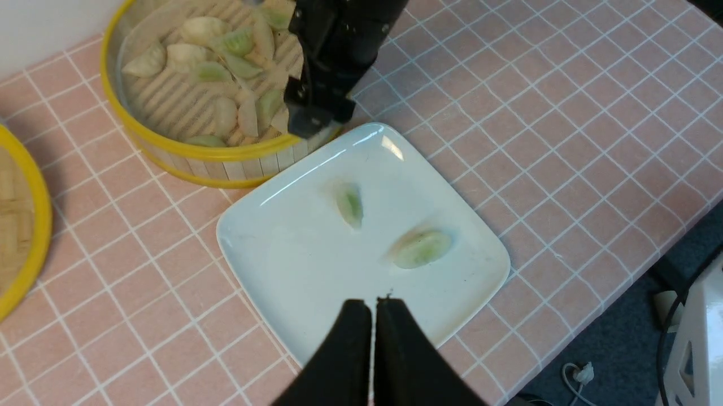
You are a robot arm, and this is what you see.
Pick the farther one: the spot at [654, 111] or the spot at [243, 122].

the spot at [654, 111]

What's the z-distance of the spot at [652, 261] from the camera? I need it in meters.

0.56 meters

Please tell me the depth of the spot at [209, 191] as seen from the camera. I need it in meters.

0.54 meters

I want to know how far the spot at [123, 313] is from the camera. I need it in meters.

0.48 meters

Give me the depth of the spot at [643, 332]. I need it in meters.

1.29 meters

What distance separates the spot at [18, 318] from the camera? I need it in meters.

0.47 meters

